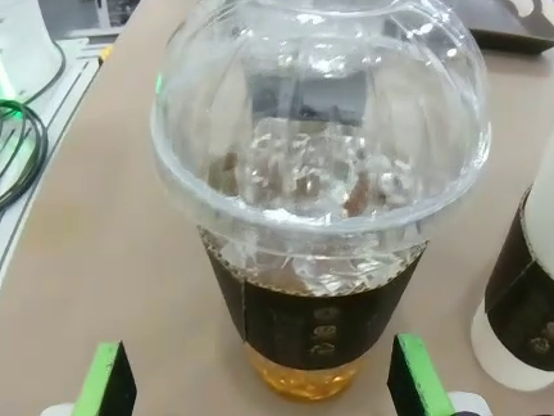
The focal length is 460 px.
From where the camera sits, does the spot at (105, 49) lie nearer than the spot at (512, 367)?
No.
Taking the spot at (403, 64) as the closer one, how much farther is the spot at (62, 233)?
Looks like 183 millimetres.
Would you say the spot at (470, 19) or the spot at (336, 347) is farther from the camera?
It would be the spot at (470, 19).
